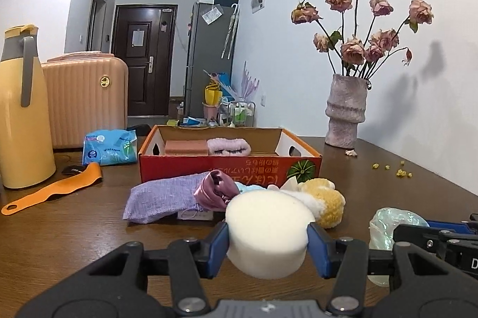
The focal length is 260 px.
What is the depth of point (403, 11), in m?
0.753
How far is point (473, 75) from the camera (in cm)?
55.0
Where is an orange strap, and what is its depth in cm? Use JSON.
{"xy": [53, 191], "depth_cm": 34.6}
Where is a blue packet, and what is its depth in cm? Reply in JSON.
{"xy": [109, 147], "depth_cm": 48.7}
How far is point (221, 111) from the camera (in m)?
2.460
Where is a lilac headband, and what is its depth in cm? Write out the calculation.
Location: (228, 146)
Opposite edges: (207, 146), (250, 147)
Size in the image = sqrt((250 - 207)^2 + (147 - 146)^2) = 43 px
Physical size: about 9.9 cm
Distance from the camera = focal length * physical size / size in the image = 260 * 9.9 / 43 = 59.9 cm
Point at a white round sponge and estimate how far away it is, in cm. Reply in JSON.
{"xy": [268, 231], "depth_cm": 14.4}
